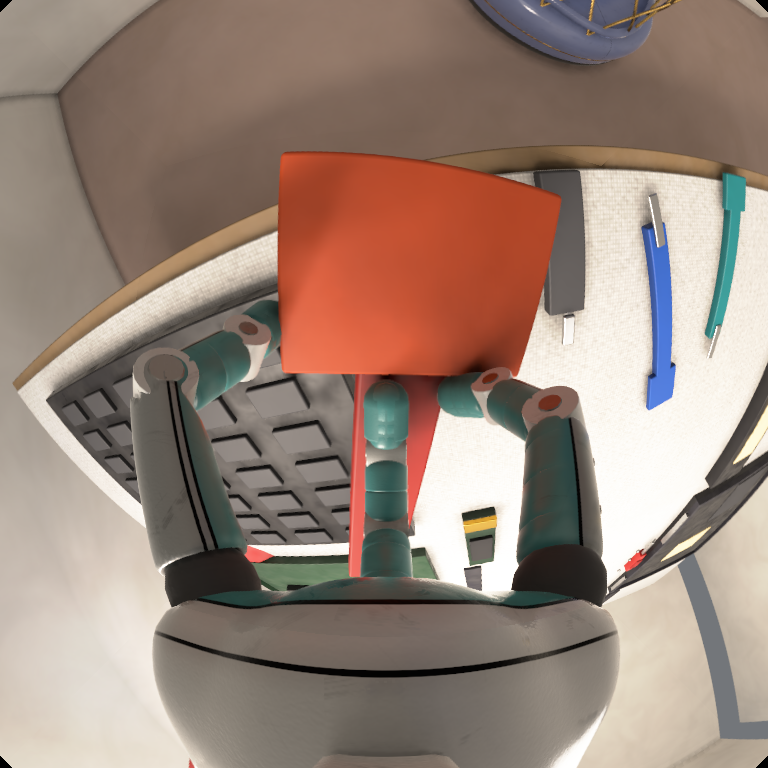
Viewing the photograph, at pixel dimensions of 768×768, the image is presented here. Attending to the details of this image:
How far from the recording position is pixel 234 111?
0.620m

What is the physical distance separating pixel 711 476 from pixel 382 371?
2.821 feet

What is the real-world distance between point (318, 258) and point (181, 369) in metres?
0.055

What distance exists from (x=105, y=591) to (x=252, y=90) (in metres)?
1.541

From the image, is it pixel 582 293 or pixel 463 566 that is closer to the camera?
pixel 582 293

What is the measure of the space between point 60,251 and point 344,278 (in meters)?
1.243

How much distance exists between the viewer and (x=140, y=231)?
0.814 meters

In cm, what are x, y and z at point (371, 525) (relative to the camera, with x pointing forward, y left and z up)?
(11.8, 0.5, -5.6)

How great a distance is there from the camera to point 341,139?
2.312 ft

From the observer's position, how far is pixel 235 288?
0.797 ft

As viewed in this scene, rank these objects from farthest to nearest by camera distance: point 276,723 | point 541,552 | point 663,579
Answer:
1. point 663,579
2. point 541,552
3. point 276,723

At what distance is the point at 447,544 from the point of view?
1.733 feet

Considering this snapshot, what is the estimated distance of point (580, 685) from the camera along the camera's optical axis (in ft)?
0.074

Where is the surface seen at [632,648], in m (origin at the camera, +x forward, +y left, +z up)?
(1.527, -2.200, -2.342)

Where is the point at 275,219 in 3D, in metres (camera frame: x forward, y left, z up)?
(0.217, 0.084, 0.127)

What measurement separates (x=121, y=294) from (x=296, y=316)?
284 millimetres

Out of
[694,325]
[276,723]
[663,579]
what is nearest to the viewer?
[276,723]

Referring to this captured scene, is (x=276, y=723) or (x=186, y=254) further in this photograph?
(x=186, y=254)

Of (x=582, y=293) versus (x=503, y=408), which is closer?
(x=503, y=408)

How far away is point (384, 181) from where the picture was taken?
8.7cm

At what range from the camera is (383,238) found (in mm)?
97

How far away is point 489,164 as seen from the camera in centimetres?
19.0

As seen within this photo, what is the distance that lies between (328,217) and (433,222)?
0.111ft
